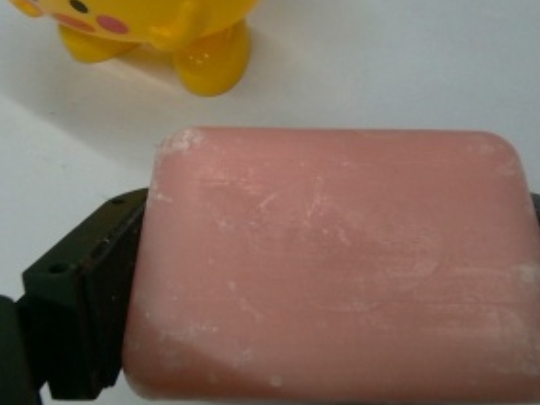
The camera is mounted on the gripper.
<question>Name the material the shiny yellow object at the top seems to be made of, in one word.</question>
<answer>Plastic</answer>
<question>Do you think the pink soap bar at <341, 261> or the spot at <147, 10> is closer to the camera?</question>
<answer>Between the pink soap bar at <341, 261> and the spot at <147, 10>, the lens is nearest to the pink soap bar.</answer>
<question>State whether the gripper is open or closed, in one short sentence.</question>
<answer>The gripper is open, with its jaws spread to either side of a pink block.</answer>
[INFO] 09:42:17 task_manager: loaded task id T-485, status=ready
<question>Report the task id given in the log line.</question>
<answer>T-485</answer>
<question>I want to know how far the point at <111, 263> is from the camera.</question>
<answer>In camera coordinates, the point at <111, 263> has a depth of 7.4 centimetres.</answer>
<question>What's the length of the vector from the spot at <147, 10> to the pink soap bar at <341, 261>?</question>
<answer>The segment joining the spot at <147, 10> and the pink soap bar at <341, 261> has a length of 10.2 centimetres.</answer>
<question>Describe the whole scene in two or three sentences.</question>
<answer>A pink, rounded rectangular block that looks like a bar of soap, with whitish scuffs on its surface, sits between dark gripper jaws. Behind it, the lower part of a shiny yellow figure with rounded feet is visible at the top left. The surface below is plain and whitish.</answer>
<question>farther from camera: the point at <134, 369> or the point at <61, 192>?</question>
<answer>Out of the point at <134, 369> and the point at <61, 192>, the one further from the camera is the point at <61, 192>.</answer>
